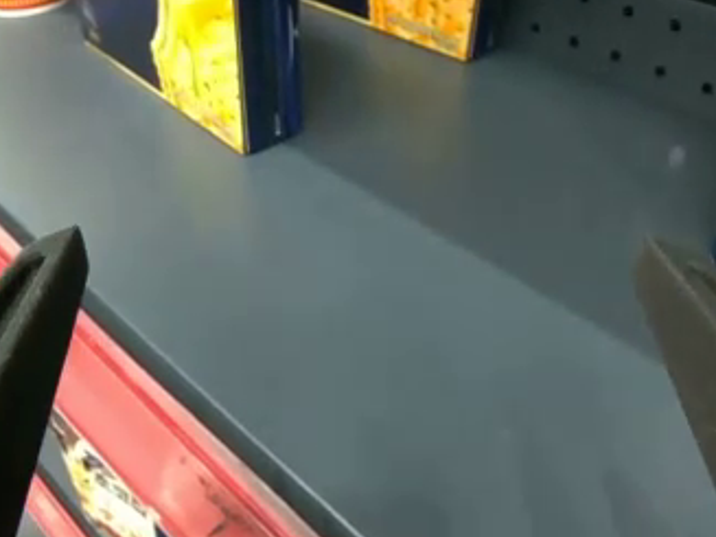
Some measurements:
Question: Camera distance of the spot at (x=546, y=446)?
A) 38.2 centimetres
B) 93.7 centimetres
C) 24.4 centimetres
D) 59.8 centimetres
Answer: C) 24.4 centimetres

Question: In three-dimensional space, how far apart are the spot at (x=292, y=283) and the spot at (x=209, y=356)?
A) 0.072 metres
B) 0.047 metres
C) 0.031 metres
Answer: B) 0.047 metres

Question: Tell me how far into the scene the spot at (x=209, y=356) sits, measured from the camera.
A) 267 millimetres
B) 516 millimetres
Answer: A) 267 millimetres

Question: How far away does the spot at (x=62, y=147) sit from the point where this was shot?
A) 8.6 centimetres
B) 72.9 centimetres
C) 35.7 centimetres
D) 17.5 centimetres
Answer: C) 35.7 centimetres

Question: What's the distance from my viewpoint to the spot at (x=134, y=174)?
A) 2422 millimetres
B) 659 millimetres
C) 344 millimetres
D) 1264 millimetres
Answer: C) 344 millimetres

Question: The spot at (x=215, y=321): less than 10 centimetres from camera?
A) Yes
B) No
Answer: B) No

